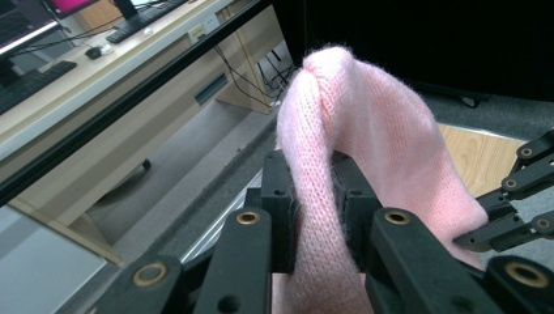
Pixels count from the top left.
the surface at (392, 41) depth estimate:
4 feet.
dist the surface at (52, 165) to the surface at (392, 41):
5 feet.
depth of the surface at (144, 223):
5 feet.
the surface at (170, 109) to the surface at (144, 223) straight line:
2 feet.
